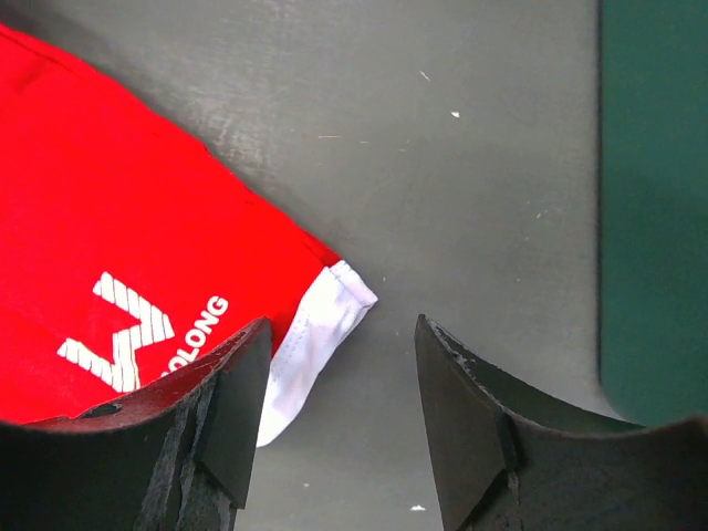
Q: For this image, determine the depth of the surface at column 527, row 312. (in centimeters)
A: I'd say 17.9 cm.
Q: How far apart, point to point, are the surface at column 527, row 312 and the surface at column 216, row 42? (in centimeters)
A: Looks like 15.6 cm.
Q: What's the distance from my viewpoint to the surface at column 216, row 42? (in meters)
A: I'd say 0.147 m.
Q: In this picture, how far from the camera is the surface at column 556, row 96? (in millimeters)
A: Around 162 mm.
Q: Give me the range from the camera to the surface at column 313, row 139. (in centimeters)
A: Close to 15.7 cm.
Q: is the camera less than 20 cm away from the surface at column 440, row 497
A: Yes
